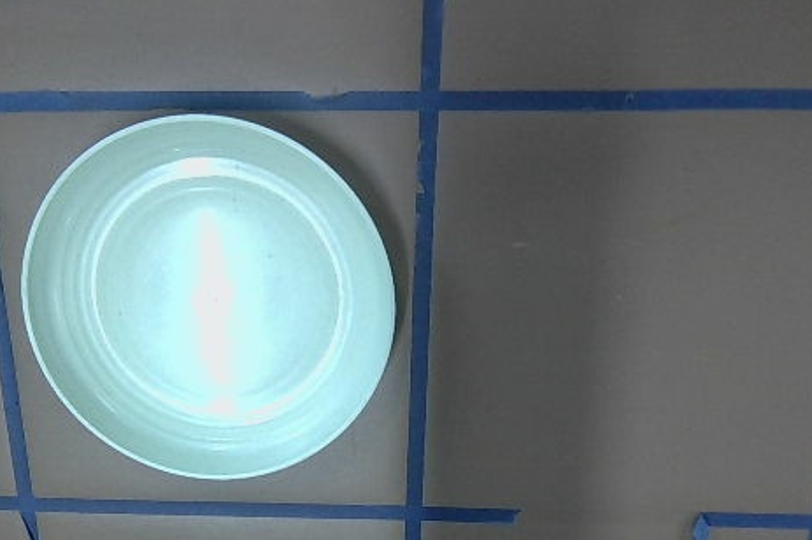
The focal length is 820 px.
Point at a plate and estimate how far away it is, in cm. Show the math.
Location: (211, 300)
Endpoints: (23, 297), (393, 297)
Apparent size = 393 - 23 = 370 px
Actual size ≈ 19.6 cm
Depth = focal length · actual size / apparent size = 820 · 19.6 / 370 = 43.4 cm
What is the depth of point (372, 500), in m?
0.491
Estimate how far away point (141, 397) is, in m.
0.463
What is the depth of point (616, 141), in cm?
41.6
